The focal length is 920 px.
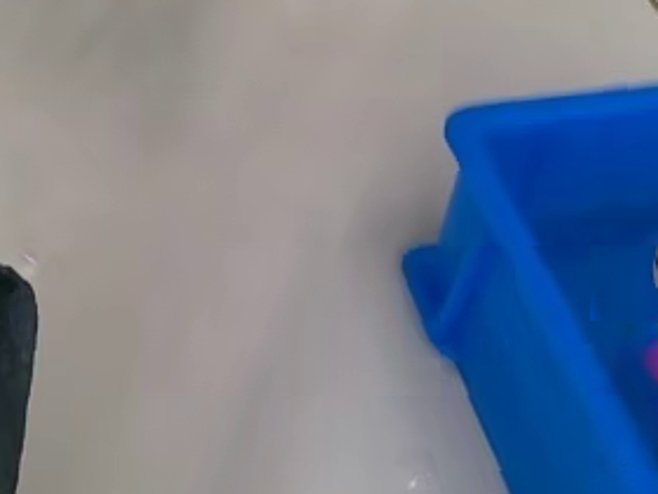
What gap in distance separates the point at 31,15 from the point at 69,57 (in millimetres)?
31

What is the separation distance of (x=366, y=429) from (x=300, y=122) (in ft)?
0.432

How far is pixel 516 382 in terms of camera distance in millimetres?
270

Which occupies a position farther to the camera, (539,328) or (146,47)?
(146,47)

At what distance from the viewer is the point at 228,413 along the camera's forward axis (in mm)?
297

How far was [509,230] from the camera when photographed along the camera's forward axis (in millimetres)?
252

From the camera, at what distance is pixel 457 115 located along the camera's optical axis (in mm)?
275

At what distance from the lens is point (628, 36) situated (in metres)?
0.429

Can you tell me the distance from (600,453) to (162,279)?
16.1 centimetres

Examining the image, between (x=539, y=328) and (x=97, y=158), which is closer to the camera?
(x=539, y=328)

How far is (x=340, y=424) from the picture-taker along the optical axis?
0.298 meters

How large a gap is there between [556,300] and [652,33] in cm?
24.2

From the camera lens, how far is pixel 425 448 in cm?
29.7

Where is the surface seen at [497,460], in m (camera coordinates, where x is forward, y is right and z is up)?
(0.298, 0.053, -0.067)

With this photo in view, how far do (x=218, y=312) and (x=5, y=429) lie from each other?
0.233 metres

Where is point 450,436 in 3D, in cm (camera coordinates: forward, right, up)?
(30.1, 3.9, -6.1)

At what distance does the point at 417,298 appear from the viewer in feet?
1.052

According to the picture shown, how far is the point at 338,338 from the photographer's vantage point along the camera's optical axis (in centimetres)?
31.5

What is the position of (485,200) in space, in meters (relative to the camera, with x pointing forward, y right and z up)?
(0.258, 0.043, 0.013)

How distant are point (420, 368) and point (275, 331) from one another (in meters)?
0.050
